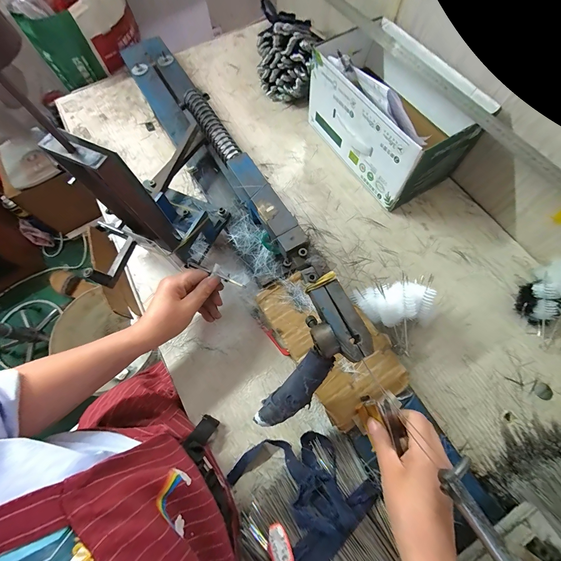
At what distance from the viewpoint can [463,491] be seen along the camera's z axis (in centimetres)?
22.6

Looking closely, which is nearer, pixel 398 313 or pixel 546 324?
pixel 398 313

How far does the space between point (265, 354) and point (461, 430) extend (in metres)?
0.286

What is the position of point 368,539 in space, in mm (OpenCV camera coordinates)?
(93, 275, 291)

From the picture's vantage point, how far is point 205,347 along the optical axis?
1.400 feet

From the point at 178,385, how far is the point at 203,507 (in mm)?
178

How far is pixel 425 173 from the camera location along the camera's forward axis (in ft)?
1.411

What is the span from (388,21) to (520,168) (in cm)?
33.0

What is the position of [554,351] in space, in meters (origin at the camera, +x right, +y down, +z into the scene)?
(0.403, 0.104, 0.403)

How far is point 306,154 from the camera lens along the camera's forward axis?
0.548 m

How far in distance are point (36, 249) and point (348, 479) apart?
1.540 meters

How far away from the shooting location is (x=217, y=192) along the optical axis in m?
0.478

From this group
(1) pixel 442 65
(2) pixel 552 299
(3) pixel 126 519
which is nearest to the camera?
(3) pixel 126 519

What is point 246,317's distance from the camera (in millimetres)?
435

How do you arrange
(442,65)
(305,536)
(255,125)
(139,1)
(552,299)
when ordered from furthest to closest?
(139,1) > (255,125) > (442,65) > (552,299) > (305,536)

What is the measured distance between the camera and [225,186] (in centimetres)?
48.2

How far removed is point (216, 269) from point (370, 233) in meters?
0.273

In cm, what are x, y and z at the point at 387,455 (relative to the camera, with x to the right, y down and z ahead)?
(11.3, 18.5, 29.0)

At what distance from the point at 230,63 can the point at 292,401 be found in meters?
0.749

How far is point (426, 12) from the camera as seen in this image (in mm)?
448

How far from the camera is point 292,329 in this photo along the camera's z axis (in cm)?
38.4

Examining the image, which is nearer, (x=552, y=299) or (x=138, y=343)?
(x=138, y=343)

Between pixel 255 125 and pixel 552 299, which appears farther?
pixel 255 125
